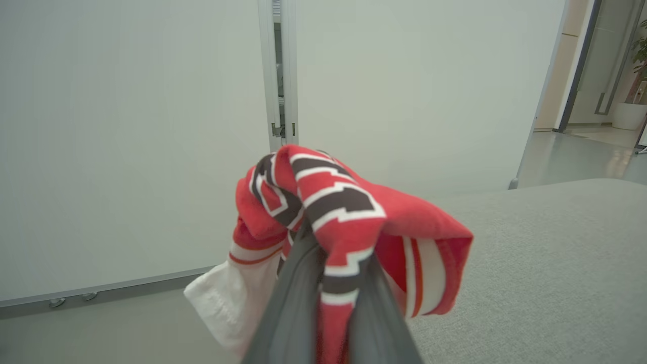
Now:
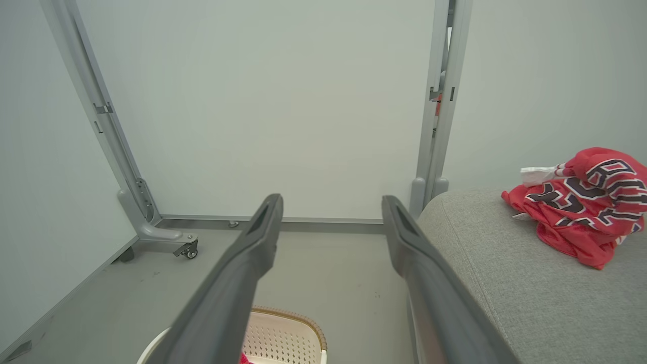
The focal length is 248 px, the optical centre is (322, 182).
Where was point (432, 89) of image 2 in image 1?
[274, 125]
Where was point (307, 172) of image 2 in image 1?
[147, 222]
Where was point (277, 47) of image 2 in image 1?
[80, 79]
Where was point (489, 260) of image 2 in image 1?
hidden
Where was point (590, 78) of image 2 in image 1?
[400, 111]
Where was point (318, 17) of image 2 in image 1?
[132, 47]
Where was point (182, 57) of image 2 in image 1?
out of view
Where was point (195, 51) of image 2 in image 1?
out of view
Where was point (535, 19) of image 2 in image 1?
[351, 63]
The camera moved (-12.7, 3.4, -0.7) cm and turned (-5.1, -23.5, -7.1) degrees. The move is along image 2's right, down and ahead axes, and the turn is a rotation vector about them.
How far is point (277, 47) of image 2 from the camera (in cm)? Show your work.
Same point in image 1: (80, 79)
Lens distortion: too large to triangulate
Estimated depth: about 64.6 cm
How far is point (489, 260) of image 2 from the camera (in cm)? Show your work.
Same point in image 1: hidden, so can't triangulate
Estimated depth: about 32.2 cm
